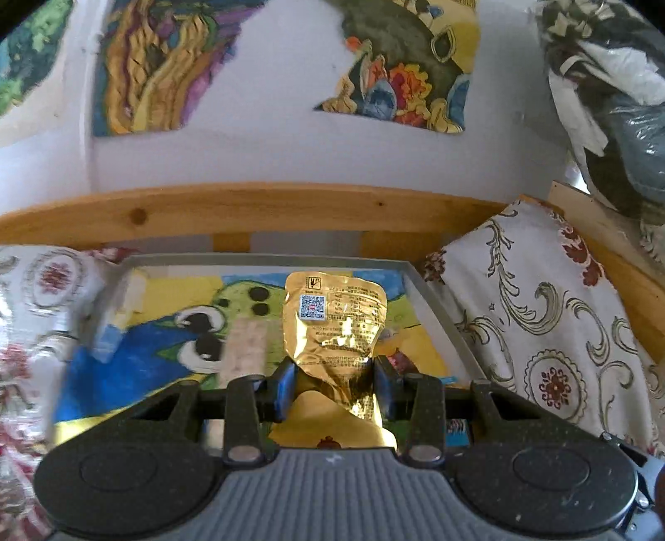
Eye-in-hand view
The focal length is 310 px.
Please report the distance between the lens and the spot at x=434, y=414. In millimeters, please. Leave out the unit. -> 74
Between the spot at x=434, y=414 and the spot at x=437, y=244, what's the distance (millimeters)? Leave out the unit. -> 375
which one closer to camera, the spot at x=550, y=338 or the spot at x=179, y=272? -> spot at x=550, y=338
Between the spot at x=437, y=244 and the spot at x=280, y=76, which is at greater depth? -> spot at x=437, y=244
